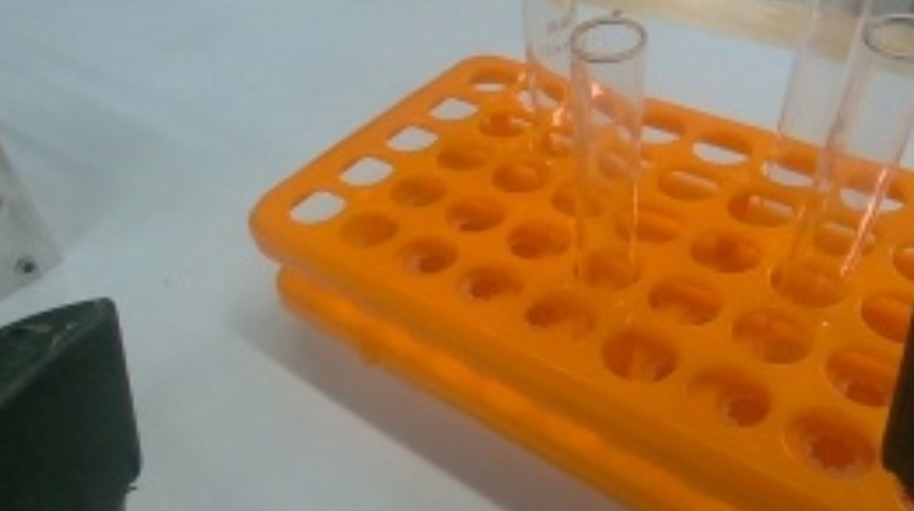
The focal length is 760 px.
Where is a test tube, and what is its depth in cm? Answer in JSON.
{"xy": [894, 64], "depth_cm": 14.1}
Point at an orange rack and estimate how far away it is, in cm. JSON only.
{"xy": [698, 390], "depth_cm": 17.4}
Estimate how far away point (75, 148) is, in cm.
37.2
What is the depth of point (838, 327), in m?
0.18
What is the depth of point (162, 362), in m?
0.26
